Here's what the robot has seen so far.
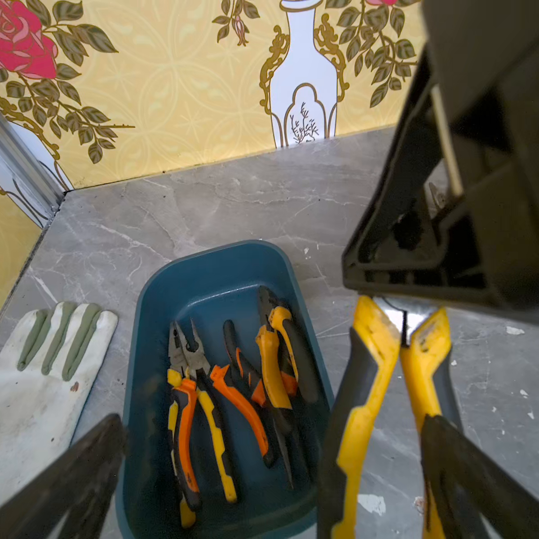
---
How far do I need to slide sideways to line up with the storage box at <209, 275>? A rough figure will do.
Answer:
Estimate: 7 centimeters to the left.
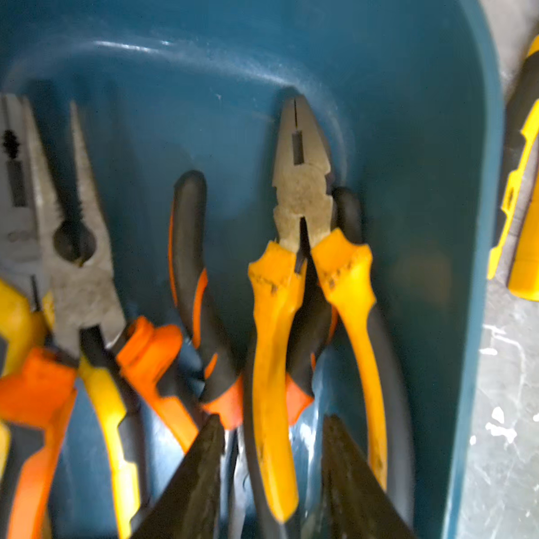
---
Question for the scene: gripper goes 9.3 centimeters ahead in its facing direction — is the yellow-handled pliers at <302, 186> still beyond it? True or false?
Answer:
False.
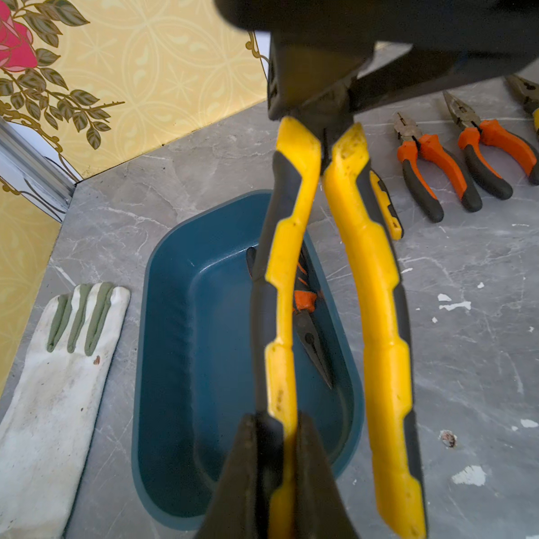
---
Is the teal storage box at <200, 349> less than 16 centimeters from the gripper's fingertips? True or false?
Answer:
False.
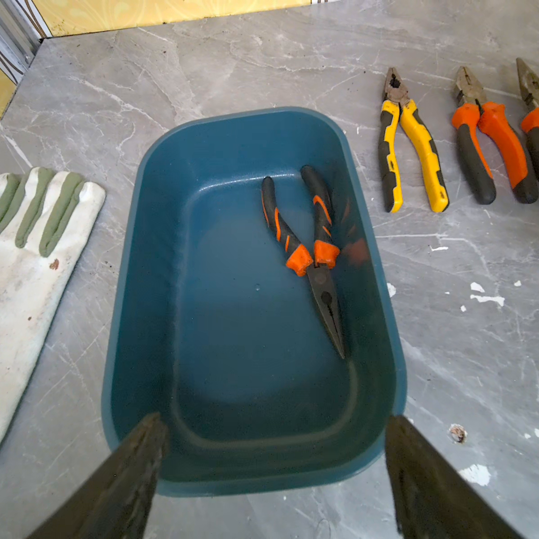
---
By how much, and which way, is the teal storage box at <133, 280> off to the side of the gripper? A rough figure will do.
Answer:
Should be 9 centimeters to the left.
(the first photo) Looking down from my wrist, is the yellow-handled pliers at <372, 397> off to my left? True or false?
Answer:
False.
